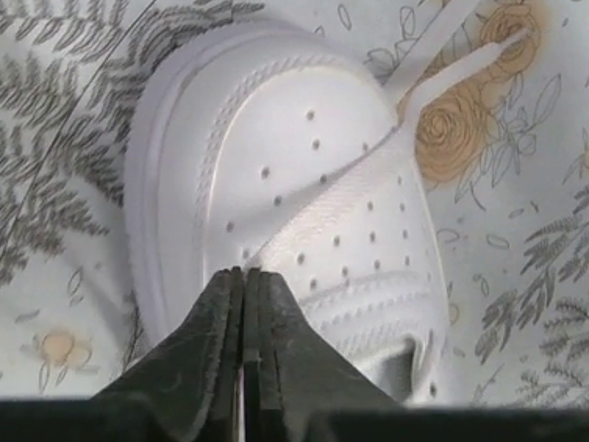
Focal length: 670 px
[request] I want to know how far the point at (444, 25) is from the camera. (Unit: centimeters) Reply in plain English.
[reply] Roughly 23.8 cm from the viewpoint.
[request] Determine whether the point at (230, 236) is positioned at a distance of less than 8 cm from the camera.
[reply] No
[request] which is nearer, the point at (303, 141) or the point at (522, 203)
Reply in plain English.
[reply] The point at (303, 141) is nearer the lens.
